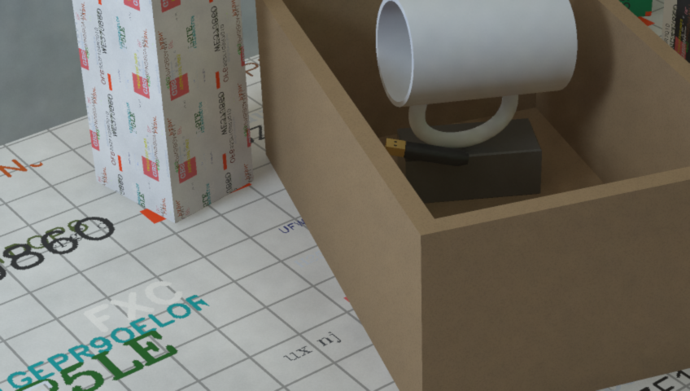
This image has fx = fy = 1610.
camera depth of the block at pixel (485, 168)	99.1 cm
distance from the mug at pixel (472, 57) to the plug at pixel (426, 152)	7.7 cm
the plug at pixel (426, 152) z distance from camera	97.5 cm
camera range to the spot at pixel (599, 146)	101.0 cm
